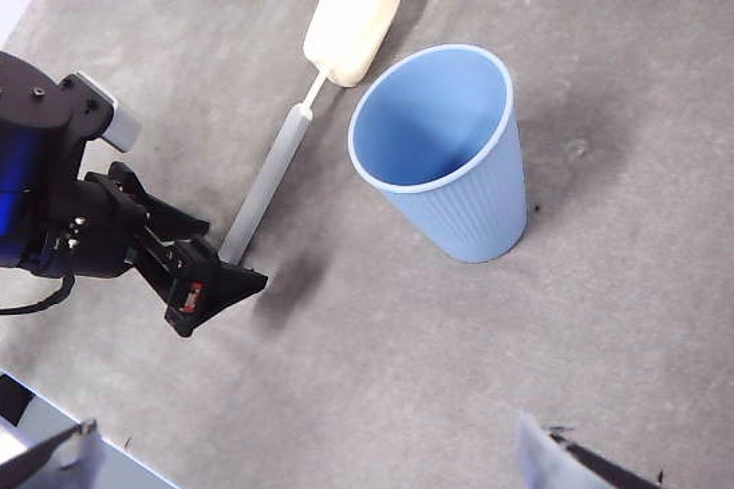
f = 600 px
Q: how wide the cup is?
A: Approx. 80 mm
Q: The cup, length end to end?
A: Approx. 113 mm
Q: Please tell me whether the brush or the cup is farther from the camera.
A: The brush
